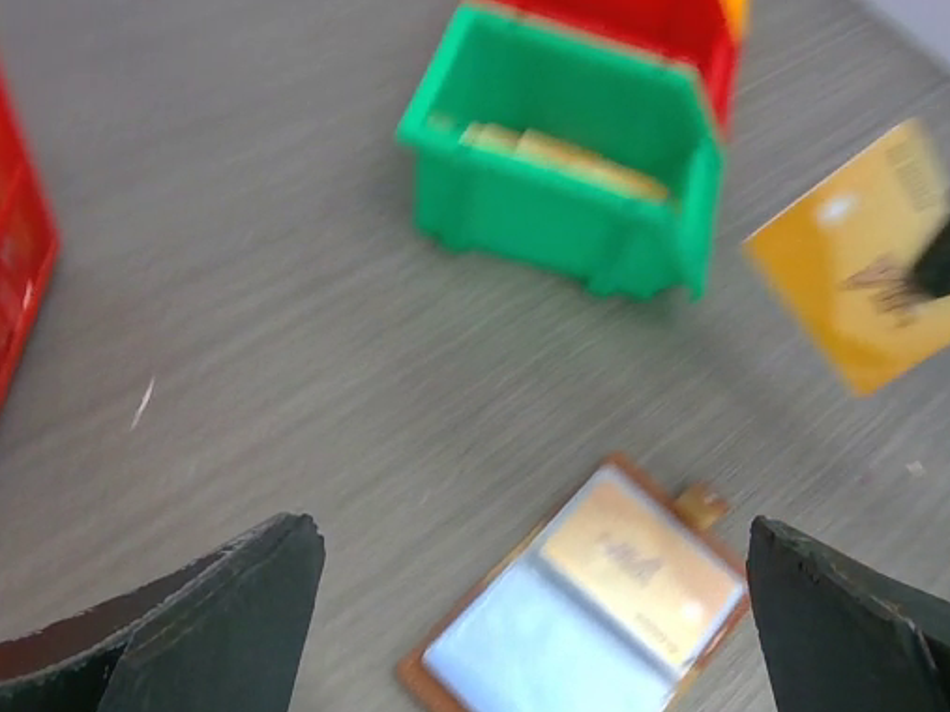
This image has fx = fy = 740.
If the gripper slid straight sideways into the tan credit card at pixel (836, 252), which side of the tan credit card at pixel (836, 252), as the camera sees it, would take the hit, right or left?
left
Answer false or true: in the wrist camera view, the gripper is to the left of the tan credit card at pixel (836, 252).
true
